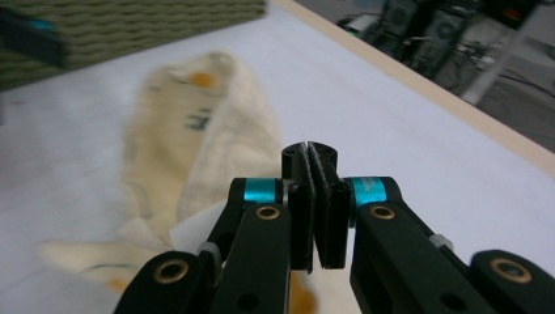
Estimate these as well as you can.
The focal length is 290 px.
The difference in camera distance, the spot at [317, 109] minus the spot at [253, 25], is -10.4cm.
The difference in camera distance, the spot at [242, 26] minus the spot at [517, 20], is -166.9cm.
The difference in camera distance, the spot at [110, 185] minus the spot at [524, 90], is -136.0cm.
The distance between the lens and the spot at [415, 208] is 23.3cm.
